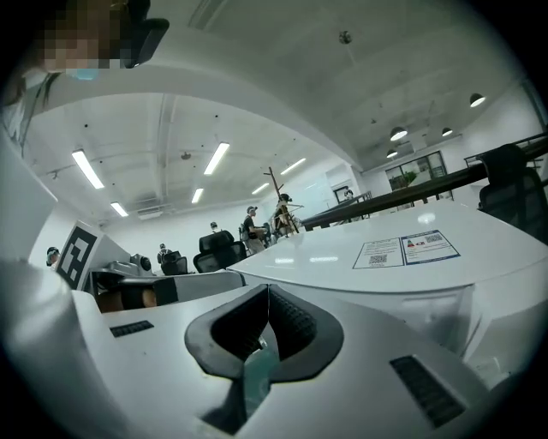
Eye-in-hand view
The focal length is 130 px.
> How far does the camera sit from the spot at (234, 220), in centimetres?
approx. 503.0 centimetres
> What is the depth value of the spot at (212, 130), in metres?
approx. 2.470 metres
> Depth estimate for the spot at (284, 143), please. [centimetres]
approx. 362.2 centimetres
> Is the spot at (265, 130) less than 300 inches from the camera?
yes
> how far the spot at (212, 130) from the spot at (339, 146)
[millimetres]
approx. 2874 millimetres
